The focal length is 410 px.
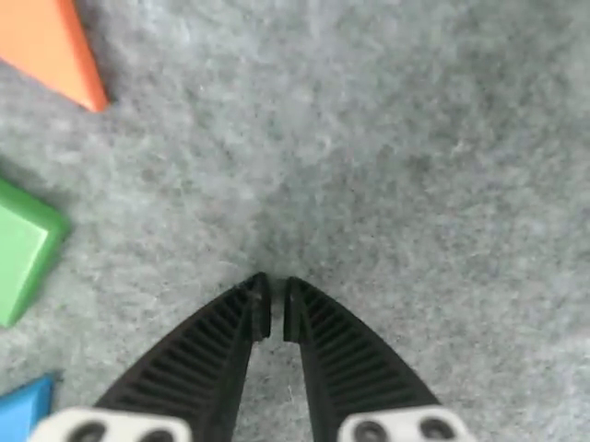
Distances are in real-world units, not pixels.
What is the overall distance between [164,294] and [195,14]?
7.4 cm

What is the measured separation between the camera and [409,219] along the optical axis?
0.113m

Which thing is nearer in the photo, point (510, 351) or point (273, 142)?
point (273, 142)

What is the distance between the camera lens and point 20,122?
10.4 cm

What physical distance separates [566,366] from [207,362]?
0.111m

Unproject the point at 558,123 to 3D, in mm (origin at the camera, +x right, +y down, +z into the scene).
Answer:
(65, -25, 106)

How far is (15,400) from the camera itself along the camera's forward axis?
0.409 feet

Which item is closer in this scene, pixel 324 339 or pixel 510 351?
pixel 324 339

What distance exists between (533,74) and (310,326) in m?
0.082

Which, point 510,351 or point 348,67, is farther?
point 510,351

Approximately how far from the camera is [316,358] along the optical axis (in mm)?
93

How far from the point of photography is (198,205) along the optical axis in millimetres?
111

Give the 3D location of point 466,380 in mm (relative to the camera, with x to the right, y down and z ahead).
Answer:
(51, 50, 131)

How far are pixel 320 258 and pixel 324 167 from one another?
0.026 meters

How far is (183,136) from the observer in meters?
0.106

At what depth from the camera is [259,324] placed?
10.7 cm

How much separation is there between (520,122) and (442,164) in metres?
0.021

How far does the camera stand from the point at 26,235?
4.09 inches

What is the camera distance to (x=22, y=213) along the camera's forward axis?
103mm

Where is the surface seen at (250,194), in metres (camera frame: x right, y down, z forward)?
(-0.014, -0.007, 0.110)

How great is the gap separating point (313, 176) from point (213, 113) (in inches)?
1.17
